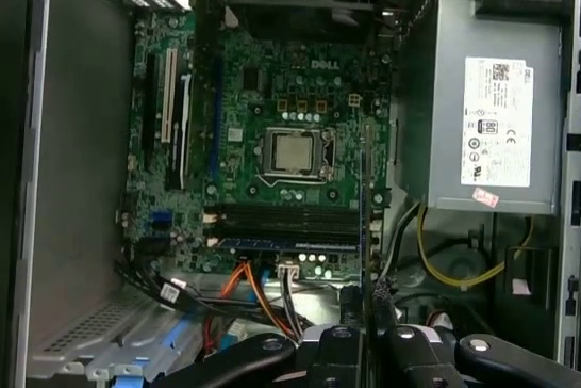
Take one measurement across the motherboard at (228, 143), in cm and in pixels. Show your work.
Physical size ~ 24.3 cm
Opposite edges: (130, 135), (387, 156)
Size in the image = sqrt((387 - 130)**2 + (156 - 135)**2) = 258 px
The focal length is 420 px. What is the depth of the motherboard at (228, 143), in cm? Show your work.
Depth = focal length * physical size / size in the image = 420 * 24.3 / 258 = 39.6 cm
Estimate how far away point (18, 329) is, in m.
0.244
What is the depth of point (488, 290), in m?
0.403
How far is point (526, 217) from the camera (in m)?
0.322
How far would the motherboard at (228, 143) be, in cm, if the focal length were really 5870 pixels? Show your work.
Depth = focal length * physical size / size in the image = 5870 * 24.3 / 258 = 552.9 cm
